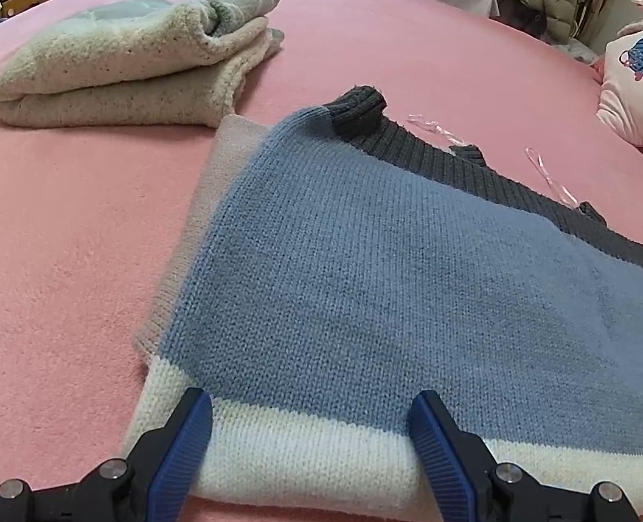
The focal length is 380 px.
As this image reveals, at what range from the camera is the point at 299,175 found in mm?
183

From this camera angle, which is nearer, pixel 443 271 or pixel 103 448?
pixel 103 448

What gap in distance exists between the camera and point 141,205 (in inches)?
7.21

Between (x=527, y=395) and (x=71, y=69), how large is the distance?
331 mm

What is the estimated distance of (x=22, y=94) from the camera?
0.695ft

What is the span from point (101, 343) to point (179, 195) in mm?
94

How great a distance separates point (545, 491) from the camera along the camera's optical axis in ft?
0.197

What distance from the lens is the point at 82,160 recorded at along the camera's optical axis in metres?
0.201

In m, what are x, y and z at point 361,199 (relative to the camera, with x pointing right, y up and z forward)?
(0.020, 0.031, 0.186)

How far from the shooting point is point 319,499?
96mm

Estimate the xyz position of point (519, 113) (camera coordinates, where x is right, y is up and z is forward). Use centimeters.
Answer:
(26.0, 20.1, 42.0)

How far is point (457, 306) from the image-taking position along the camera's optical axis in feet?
0.485

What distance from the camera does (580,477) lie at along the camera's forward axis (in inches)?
3.91

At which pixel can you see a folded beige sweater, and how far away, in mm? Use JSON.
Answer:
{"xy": [135, 66], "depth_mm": 204}

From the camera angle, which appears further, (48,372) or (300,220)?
(300,220)

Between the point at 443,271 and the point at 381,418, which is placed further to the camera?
the point at 443,271

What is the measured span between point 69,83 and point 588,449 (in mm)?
375

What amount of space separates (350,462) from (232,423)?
1.47 inches
